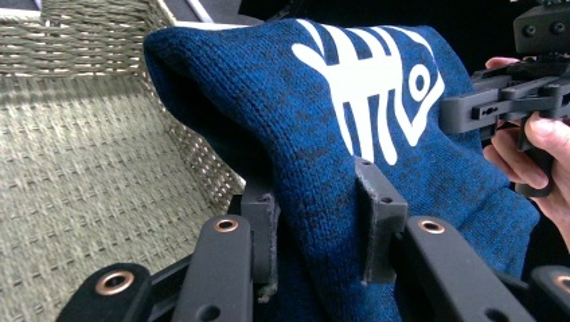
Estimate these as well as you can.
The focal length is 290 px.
- dist the spot at pixel (102, 90) to the blue knit at (323, 126)?
A. 493 mm B. 324 mm
- B
- dist the spot at pixel (289, 48) to the spot at pixel (182, 246)?
A. 1042 mm B. 499 mm C. 239 mm
- C
- dist the spot at pixel (438, 211) to the spot at pixel (51, 31)?
A. 205 mm B. 346 mm
- B
- dist the spot at pixel (93, 212) to the spot at pixel (278, 235)?
A. 233 mm B. 353 mm
- A
- Compare the spot at pixel (438, 211) with the spot at pixel (102, 90): which one is closer to the camera?
A. the spot at pixel (102, 90) B. the spot at pixel (438, 211)
- B
- Give the range difference of the spot at pixel (93, 212) relative to the spot at pixel (278, 235).
A. 163 mm B. 81 mm
- A
